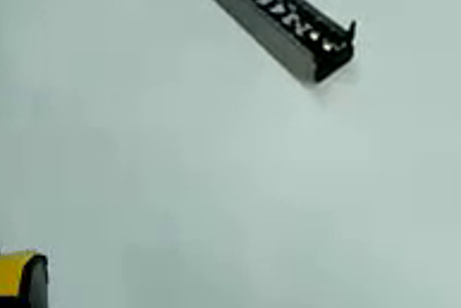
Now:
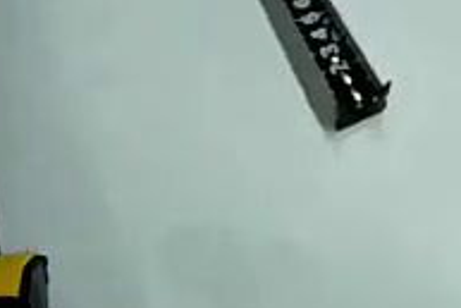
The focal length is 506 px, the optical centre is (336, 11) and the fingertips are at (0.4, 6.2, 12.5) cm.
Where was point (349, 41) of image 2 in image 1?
[307, 7]
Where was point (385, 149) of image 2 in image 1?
[360, 87]
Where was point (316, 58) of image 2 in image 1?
[282, 26]
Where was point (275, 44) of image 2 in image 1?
[236, 26]
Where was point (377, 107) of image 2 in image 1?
[348, 53]
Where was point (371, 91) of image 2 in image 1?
[338, 39]
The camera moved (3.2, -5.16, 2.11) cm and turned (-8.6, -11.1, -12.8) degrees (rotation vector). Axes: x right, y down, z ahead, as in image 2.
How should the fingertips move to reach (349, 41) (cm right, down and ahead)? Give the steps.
In image 1: (307, 7)
Lens distortion: small
With the camera's turn undone = (307, 7) rotated by (8.6, 11.1, 12.8) degrees = (415, -65)
Disparity in y = -65 - 41 = -106 px
Pixels from centre = -65 - 11 = -76 px
Depth = (focal length × move down - pixels from centre × move ahead) / disparity = (506 × (-5.16) - (-76) × 2.11) / (-106) = (-2610.96 - (-160.36)) / (-106) = -2450.6 / (-106) = 23.1 cm
Right of the camera = (x - centre x) × depth / focal length = (349 - 336) × 23.1 / 506 = 0.6 cm
Down from the camera = (y - centre y) × depth / focal length = (41 - 11) × 23.1 / 506 = 1.4 cm
From the fingertips = (right, down, depth) - fingertips = (0.6, 1.4, 23.1) - (0.4, 6.2, 12.5) = (0.2, -4.8, 10.6) cm
Is that point where the fingertips would close? no
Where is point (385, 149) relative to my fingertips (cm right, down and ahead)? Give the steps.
In image 1: (360, 87)
Lens distortion: small
With the camera's turn undone = (360, 87) rotated by (8.6, 11.1, 12.8) degrees = (449, 26)
Disparity in y = 26 - 149 = -123 px
Pixels from centre = 26 - 11 = 15 px
Depth = (focal length × move down - pixels from centre × move ahead) / disparity = (506 × (-5.16) - 15 × 2.11) / (-123) = (-2610.96 - 31.65) / (-123) = -2642.61 / (-123) = 21.5 cm
Right of the camera = (x - centre x) × depth / focal length = (385 - 336) × 21.5 / 506 = 2.1 cm
Down from the camera = (y - centre y) × depth / focal length = (149 - 11) × 21.5 / 506 = 5.9 cm
From the fingertips = (right, down, depth) - fingertips = (2.1, 5.9, 21.5) - (0.4, 6.2, 12.5) = (1.7, -0.3, 9.0) cm
Is that point where the fingertips would close? no
